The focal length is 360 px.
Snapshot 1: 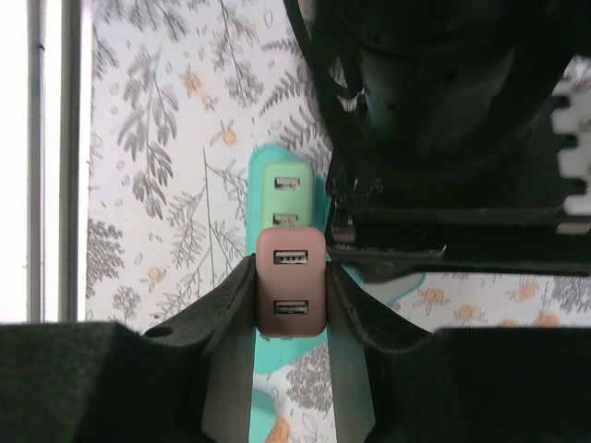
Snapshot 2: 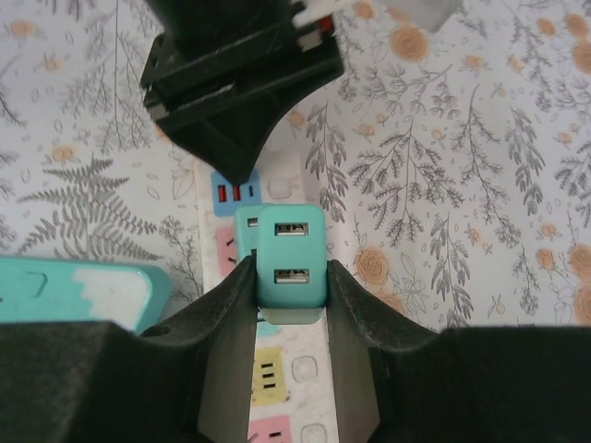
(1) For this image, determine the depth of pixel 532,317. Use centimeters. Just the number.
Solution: 30.5
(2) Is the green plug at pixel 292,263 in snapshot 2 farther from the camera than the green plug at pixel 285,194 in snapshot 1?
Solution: no
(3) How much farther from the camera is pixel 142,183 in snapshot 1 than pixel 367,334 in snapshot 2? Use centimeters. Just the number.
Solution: 17.0
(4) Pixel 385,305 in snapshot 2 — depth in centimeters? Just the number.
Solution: 9.4
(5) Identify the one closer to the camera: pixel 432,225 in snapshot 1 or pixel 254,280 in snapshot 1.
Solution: pixel 254,280 in snapshot 1
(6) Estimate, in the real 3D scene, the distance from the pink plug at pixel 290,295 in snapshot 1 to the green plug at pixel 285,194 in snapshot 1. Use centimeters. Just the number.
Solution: 6.6
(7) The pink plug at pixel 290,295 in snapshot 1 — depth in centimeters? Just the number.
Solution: 13.0
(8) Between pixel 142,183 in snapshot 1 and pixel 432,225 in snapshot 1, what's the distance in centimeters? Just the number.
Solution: 18.6
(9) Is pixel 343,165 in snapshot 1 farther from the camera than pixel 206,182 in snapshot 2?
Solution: no
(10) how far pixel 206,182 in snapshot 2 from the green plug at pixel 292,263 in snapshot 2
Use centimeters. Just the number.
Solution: 15.0
